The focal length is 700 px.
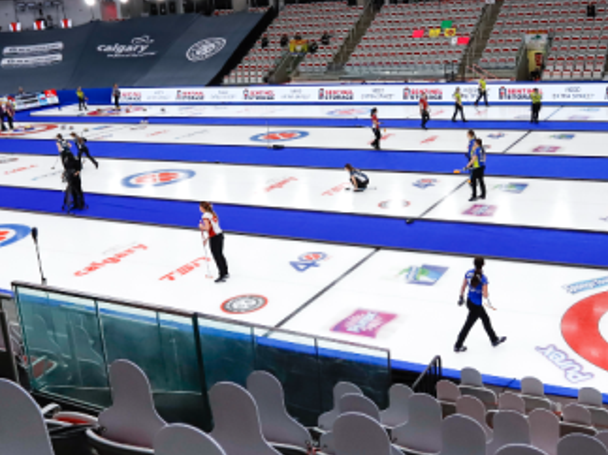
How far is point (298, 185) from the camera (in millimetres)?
20611

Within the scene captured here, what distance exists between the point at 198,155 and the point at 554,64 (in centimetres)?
2019

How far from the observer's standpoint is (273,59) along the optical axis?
4586cm

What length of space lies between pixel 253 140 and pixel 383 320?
61.4 ft

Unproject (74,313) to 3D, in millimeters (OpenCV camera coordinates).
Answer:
(-2256, 859, 7385)

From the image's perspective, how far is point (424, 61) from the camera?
40.2 meters

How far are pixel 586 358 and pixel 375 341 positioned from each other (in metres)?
3.04

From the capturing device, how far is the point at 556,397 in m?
8.37

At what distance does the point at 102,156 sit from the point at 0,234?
32.9 feet

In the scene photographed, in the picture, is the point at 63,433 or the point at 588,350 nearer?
the point at 63,433

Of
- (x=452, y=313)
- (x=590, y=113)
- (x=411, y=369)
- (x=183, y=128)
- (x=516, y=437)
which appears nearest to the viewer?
(x=516, y=437)

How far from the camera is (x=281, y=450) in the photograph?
4.94 m

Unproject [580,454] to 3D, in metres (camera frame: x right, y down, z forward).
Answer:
(1.66, 1.36, 4.03)

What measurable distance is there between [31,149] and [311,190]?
1564cm

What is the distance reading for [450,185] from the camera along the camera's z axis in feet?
62.3

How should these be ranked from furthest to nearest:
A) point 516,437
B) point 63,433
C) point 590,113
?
point 590,113 → point 516,437 → point 63,433

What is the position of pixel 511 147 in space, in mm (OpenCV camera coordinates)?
(7066, -2711, 23052)

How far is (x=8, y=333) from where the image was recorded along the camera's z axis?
7733 mm

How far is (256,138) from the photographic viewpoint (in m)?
29.3

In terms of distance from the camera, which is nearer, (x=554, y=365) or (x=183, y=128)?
(x=554, y=365)

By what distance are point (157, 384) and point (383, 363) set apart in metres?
2.55

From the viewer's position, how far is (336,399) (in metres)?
7.38

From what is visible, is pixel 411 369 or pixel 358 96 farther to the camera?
pixel 358 96
